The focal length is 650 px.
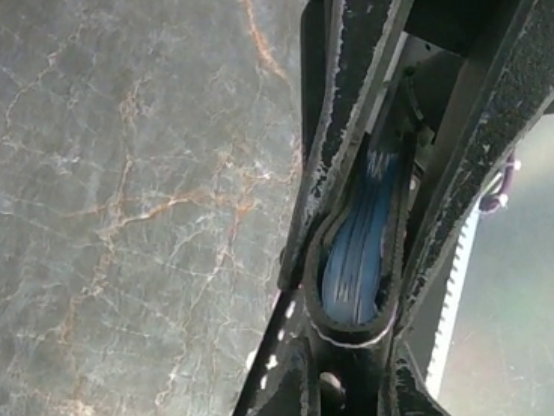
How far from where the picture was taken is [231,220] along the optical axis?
1.200ft

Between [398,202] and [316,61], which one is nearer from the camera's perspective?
[398,202]

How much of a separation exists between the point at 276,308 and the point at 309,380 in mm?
250

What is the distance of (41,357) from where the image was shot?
0.285 metres

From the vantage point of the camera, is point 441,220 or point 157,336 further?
point 157,336

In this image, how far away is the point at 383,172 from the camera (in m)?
0.129

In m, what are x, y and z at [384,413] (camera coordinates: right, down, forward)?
(0.016, 0.031, 0.094)

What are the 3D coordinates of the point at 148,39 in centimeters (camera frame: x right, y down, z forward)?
(-6.8, -9.0, 37.2)

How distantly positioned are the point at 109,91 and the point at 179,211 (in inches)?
2.72

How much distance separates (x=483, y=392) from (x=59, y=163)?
315 millimetres

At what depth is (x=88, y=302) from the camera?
304 millimetres

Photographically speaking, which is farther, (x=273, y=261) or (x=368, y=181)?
(x=273, y=261)

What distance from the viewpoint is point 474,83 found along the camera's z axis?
0.121 metres

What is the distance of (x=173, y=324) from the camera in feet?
1.066

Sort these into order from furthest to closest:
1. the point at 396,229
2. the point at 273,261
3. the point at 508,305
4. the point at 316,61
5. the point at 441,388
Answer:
1. the point at 508,305
2. the point at 441,388
3. the point at 273,261
4. the point at 316,61
5. the point at 396,229

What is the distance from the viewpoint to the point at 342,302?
0.384ft

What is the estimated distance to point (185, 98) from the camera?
37.4cm

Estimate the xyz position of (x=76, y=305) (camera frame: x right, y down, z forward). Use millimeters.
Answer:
(-88, 44, 301)

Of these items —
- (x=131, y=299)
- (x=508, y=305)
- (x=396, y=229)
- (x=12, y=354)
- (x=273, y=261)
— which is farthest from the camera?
(x=508, y=305)

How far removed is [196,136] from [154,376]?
13.3 centimetres

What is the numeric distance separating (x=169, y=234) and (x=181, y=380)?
0.074 meters

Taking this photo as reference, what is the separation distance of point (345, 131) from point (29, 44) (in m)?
0.252

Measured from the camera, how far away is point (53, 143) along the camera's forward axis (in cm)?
32.1
